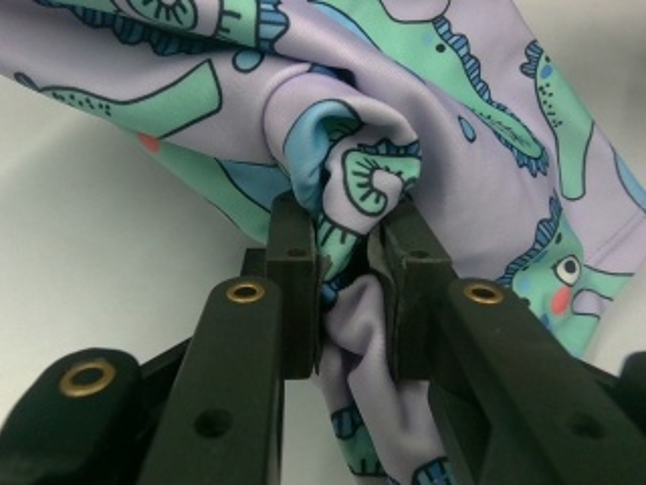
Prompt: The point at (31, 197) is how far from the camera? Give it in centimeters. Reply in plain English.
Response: The estimated depth of the point at (31, 197) from the camera is 17.2 centimeters.

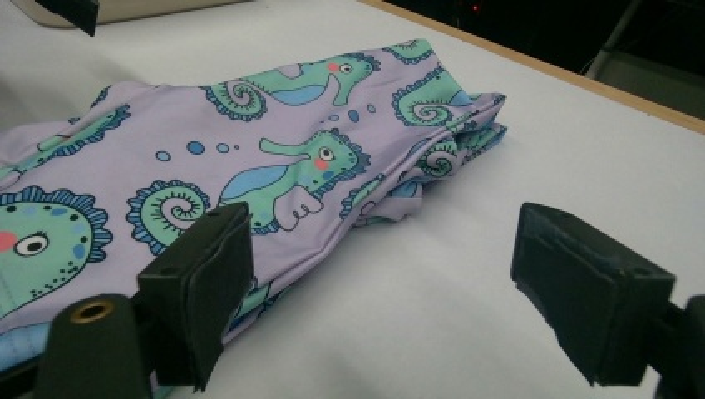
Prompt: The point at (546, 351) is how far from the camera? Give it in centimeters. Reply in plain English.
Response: The estimated depth of the point at (546, 351) from the camera is 15.2 centimeters.

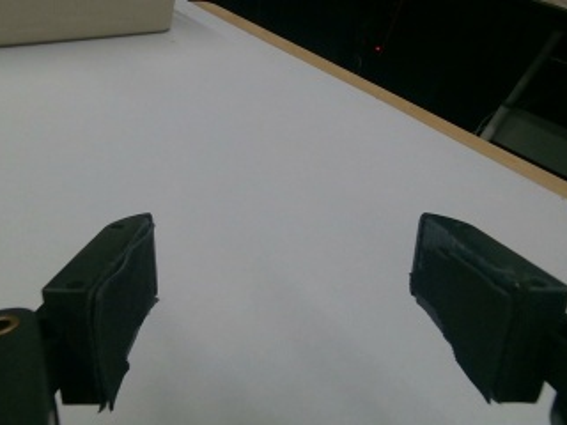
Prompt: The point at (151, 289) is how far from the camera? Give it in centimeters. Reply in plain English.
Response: The estimated depth of the point at (151, 289) from the camera is 9.0 centimeters.

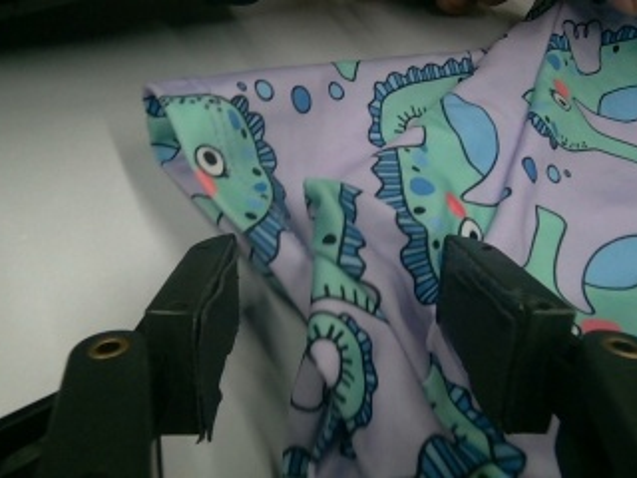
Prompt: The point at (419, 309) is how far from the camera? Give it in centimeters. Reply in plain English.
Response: The estimated depth of the point at (419, 309) from the camera is 9.2 centimeters.

